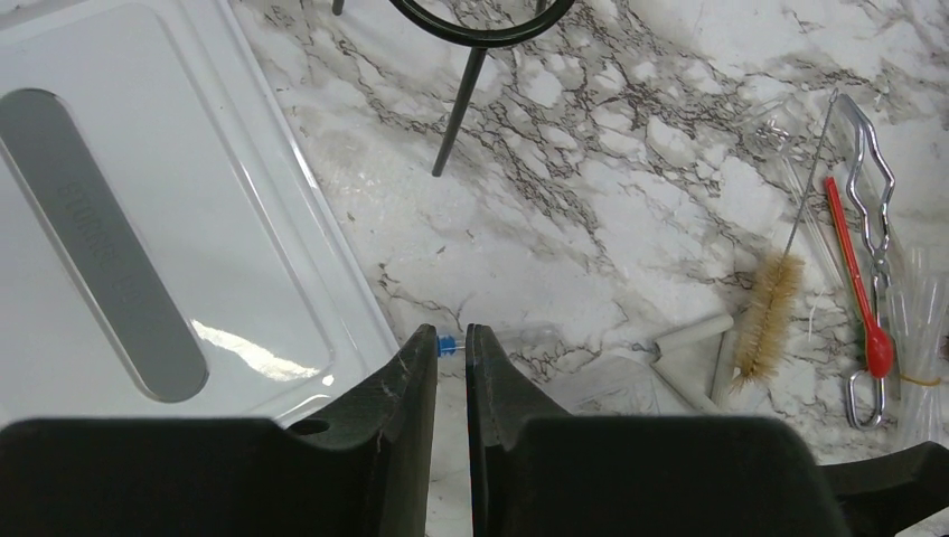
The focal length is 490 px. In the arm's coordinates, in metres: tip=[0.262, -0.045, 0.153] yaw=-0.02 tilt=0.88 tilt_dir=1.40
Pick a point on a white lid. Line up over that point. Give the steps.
White lid: at (143, 69)
Spot straight below the gripper: (421, 304)
Offset right in the picture ≈ -0.142 m
Offset up in the picture ≈ 0.123 m
Picture right, in the arm's axes = (cos(yaw), sin(yaw)) = (cos(-0.02), sin(-0.02)) = (1.000, -0.020)
Picture up, in the arm's axes = (-sin(yaw), cos(yaw)) = (0.020, 1.000)
Move = offset right * picture right + offset up * picture up = -0.142 * (1.000, -0.020) + 0.123 * (0.020, 1.000) = (-0.140, 0.126) m
New position = tip + move = (0.262, -0.045) + (-0.140, 0.126) = (0.122, 0.081) m
Distance to move = sqrt((-0.140)^2 + 0.126^2) = 0.188 m
Already lined up (within 0.02 m)? 0.188 >= 0.02, so no
